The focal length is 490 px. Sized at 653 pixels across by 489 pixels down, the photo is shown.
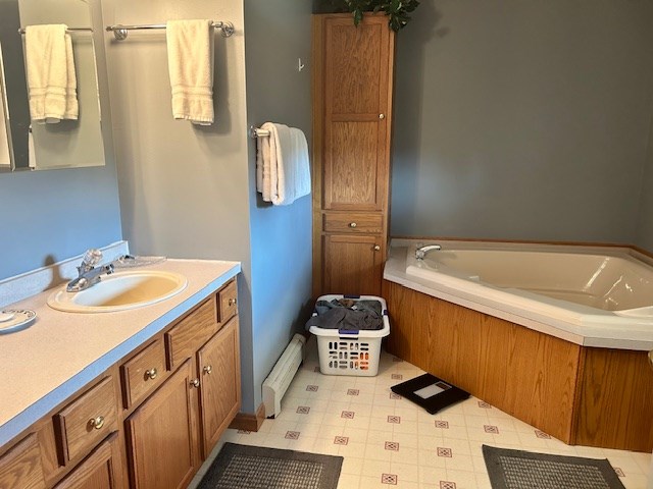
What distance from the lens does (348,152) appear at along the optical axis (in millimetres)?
3182

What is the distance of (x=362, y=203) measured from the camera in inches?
127

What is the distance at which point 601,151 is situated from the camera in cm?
339

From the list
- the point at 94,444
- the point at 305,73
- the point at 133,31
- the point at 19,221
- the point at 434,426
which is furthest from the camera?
the point at 305,73

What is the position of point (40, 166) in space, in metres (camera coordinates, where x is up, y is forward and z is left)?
(0.27, 1.68, 0.98)

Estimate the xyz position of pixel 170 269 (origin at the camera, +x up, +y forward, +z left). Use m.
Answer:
(-0.10, 1.99, 0.63)

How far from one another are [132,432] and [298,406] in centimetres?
122

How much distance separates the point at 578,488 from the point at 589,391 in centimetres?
42

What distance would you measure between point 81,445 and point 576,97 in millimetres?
3487

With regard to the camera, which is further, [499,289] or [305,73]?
[305,73]

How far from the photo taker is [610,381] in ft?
6.98

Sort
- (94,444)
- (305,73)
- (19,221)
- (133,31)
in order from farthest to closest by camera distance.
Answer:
(305,73) > (133,31) > (19,221) > (94,444)

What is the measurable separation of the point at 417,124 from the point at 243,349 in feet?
7.06

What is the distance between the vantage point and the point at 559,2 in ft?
10.7

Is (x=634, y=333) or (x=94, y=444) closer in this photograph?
(x=94, y=444)

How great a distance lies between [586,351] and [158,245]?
1.90 metres

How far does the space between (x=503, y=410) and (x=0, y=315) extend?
86.6 inches

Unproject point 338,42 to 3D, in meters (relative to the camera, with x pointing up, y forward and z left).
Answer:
(1.26, 3.07, -0.07)

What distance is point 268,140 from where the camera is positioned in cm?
210

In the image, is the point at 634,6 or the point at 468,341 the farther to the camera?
the point at 634,6

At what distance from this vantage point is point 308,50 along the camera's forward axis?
9.87ft

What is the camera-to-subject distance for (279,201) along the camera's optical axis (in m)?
2.15

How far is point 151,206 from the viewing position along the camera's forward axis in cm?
211
